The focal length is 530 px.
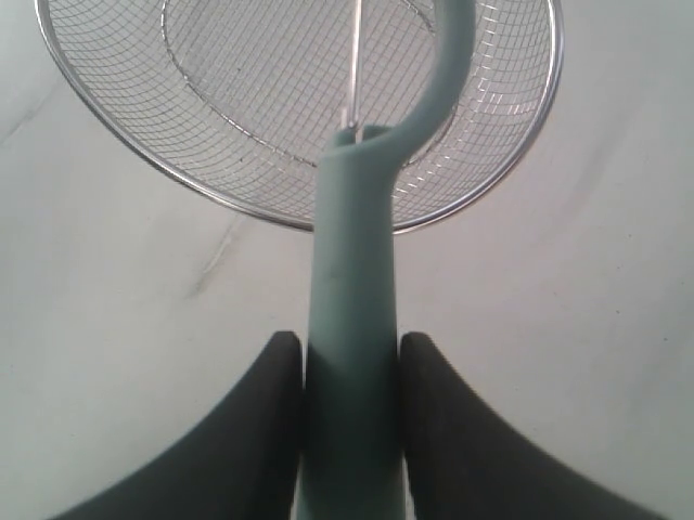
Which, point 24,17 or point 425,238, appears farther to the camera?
point 24,17

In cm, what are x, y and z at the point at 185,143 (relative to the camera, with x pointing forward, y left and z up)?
(35.0, 10.4, 6.0)

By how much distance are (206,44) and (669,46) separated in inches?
11.06

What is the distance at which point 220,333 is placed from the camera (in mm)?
331

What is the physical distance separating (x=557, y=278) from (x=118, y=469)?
285mm

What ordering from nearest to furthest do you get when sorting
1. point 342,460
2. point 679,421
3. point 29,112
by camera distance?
1. point 342,460
2. point 679,421
3. point 29,112

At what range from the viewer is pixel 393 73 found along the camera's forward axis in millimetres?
331

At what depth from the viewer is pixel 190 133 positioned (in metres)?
0.35

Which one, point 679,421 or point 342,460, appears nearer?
point 342,460

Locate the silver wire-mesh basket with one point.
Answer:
(293, 98)

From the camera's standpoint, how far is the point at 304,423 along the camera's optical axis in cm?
10.3

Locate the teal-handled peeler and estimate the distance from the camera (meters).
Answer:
(351, 324), 0.105 meters

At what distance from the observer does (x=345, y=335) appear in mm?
104

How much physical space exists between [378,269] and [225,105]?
267mm

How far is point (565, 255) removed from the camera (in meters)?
0.30

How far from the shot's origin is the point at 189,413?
12.89 inches

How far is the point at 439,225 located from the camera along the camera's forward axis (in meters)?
0.32

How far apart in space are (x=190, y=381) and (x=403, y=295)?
0.465 feet

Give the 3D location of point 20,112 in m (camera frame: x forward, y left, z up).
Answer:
(0.382, 0.230, 0.088)
